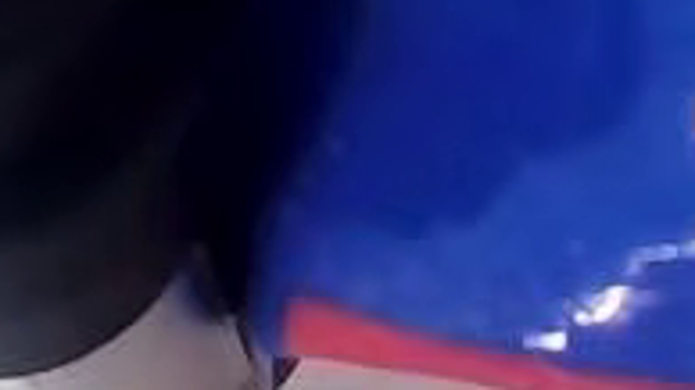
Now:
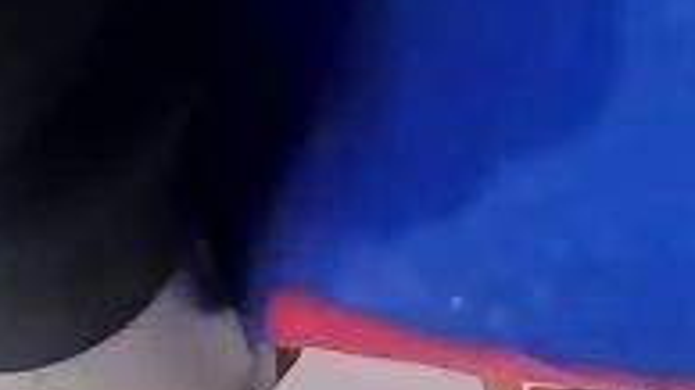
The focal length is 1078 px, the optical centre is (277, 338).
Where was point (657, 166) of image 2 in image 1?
on the gripper
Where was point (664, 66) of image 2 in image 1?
on the gripper
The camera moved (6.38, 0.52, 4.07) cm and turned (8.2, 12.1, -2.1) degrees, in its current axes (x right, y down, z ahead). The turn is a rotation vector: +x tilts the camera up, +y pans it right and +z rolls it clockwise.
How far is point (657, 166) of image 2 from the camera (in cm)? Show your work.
Match in image 1: it moves with the camera, so can't triangulate
Depth by eye ≈ 6.6 cm
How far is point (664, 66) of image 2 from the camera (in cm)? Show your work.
Match in image 1: it moves with the camera, so can't triangulate
Depth by eye ≈ 6.1 cm
